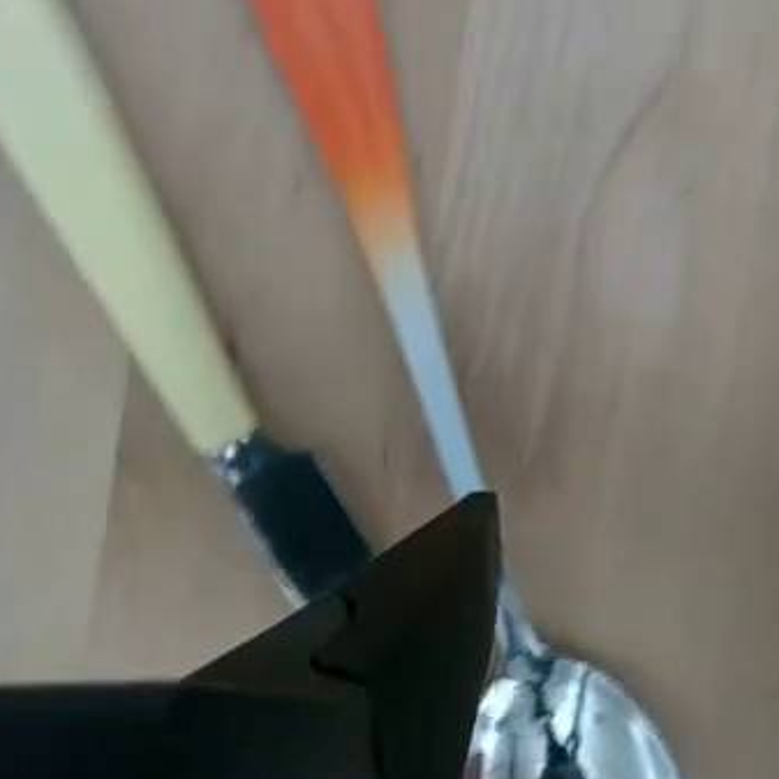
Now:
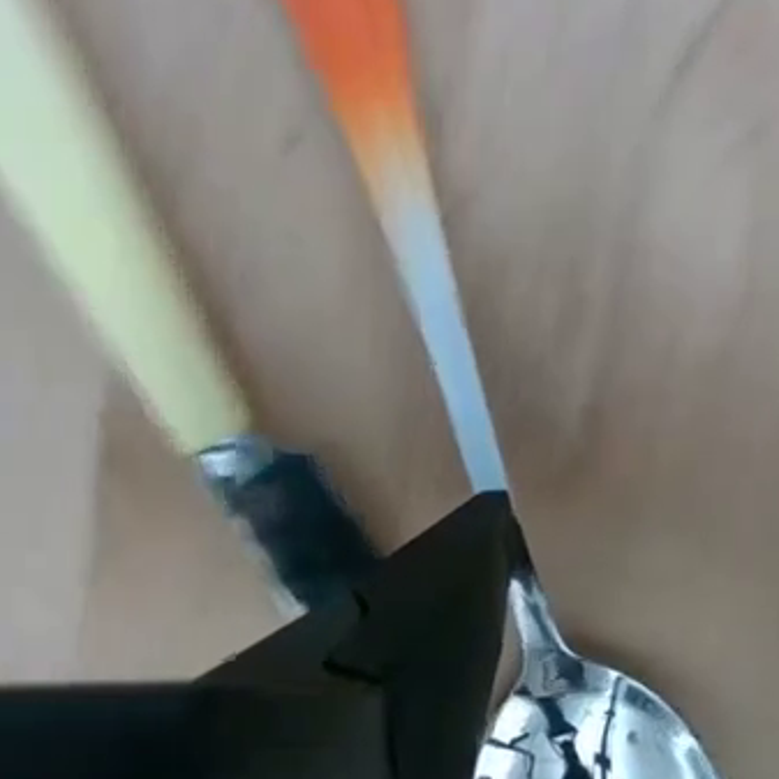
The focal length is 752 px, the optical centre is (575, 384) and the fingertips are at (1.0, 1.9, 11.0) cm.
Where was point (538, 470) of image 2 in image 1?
[508, 475]
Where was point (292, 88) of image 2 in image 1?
[295, 150]
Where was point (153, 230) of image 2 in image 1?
[178, 264]
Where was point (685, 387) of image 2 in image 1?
[630, 404]
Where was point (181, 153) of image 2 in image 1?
[196, 192]
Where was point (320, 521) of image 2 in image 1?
[319, 512]
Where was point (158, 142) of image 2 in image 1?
[179, 186]
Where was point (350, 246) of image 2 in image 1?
[344, 279]
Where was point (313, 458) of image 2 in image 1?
[312, 457]
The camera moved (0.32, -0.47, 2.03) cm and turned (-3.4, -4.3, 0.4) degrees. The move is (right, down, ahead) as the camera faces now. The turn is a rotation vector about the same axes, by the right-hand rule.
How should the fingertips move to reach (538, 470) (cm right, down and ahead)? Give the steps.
Match in image 1: (508, 475)
Lens distortion: small
Without the rotation = (508, 475) rotated by (3.4, 4.3, -0.4) degrees = (565, 430)
Disparity in y = 430 - 470 = -40 px
Pixels from centre = 430 - 384 = 46 px
Depth = (focal length × move down - pixels from centre × move ahead) / disparity = (752 × (-0.47) - 46 × 2.03) / (-40) = (-353.44 - 93.38) / (-40) = -446.82 / (-40) = 11.2 cm
Right of the camera = (x - centre x) × depth / focal length = (538 - 575) × 11.2 / 752 = -0.6 cm
Down from the camera = (y - centre y) × depth / focal length = (470 - 384) × 11.2 / 752 = 1.3 cm
From the fingertips = (right, down, depth) - fingertips = (-0.6, 1.3, 11.2) - (1.0, 1.9, 11.0) = (-1.6, -0.6, 0.2) cm
Would the fingertips close on that exact spot? yes
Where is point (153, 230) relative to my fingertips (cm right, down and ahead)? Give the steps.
Match in image 1: (178, 264)
Lens distortion: small
Without the rotation = (178, 264) rotated by (3.4, 4.3, -0.4) degrees = (243, 225)
Disparity in x = 243 - 153 = 90 px
Pixels from centre = 243 - 575 = -332 px
Depth = (focal length × move right - pixels from centre × move ahead) / disparity = (752 × 0.32 - (-332) × 2.03) / 90 = (240.64 - (-673.96)) / 90 = 914.6 / 90 = 10.2 cm
Right of the camera = (x - centre x) × depth / focal length = (153 - 575) × 10.2 / 752 = -5.7 cm
Down from the camera = (y - centre y) × depth / focal length = (230 - 384) × 10.2 / 752 = -2.1 cm
From the fingertips = (right, down, depth) - fingertips = (-5.7, -2.1, 10.2) - (1.0, 1.9, 11.0) = (-6.7, -4.0, -0.8) cm
Would the fingertips close on that exact spot? no
